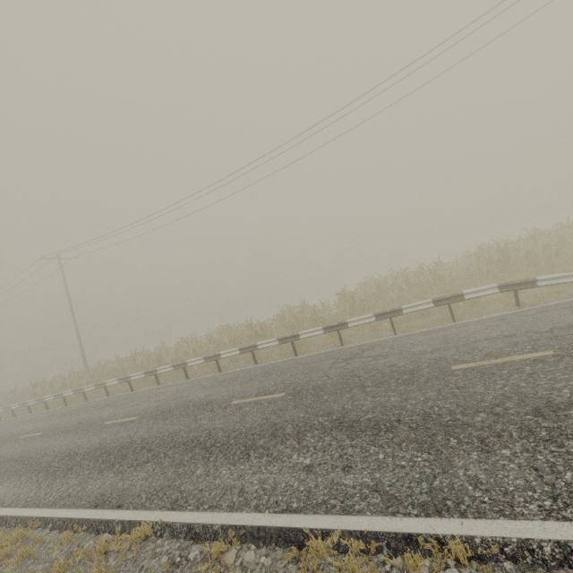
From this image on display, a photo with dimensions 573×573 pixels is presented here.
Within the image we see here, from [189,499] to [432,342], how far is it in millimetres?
6890

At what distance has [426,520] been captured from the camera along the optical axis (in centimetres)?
318

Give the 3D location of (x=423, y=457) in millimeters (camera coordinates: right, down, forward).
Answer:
(1923, 2402, 4035)

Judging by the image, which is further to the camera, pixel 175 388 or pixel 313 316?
pixel 313 316

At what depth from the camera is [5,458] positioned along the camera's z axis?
1033 centimetres

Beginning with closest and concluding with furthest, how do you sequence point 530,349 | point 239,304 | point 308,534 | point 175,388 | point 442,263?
1. point 308,534
2. point 530,349
3. point 175,388
4. point 442,263
5. point 239,304

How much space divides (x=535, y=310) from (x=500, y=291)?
1.16 metres

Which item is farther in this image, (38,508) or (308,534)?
(38,508)

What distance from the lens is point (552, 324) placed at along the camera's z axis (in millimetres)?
6680

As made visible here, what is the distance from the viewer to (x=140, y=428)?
28.9 ft

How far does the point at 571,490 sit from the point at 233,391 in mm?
8061

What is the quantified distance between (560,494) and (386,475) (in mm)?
1818

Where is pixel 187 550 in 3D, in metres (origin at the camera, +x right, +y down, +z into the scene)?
(-1.39, 3.71, 4.03)

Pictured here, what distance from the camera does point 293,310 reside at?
17625 millimetres

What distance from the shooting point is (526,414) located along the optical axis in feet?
13.6

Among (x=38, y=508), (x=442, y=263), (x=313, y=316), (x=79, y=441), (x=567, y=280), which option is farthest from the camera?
(x=442, y=263)

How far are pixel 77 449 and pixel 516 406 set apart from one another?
11326mm

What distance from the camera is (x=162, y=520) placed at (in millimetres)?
4605

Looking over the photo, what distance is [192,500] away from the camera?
15.8 ft

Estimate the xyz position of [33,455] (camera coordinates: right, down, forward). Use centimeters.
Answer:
(-855, 571, 969)

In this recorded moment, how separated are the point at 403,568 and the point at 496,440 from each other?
206 centimetres

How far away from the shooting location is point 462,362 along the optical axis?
6.25m

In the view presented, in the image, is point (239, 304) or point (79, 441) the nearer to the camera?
point (79, 441)
